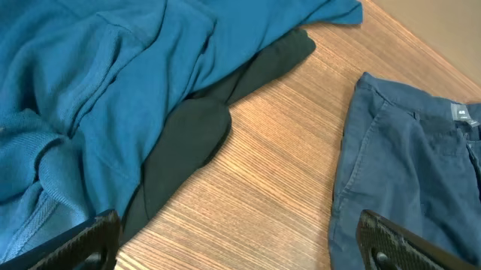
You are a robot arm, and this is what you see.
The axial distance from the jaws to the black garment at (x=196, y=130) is 146 mm.
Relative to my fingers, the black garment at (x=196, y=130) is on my left.
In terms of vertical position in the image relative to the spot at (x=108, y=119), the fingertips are further down.
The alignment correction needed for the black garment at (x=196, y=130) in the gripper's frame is 43 mm left and 29 mm down.
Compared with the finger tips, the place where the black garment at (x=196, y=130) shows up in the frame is higher.
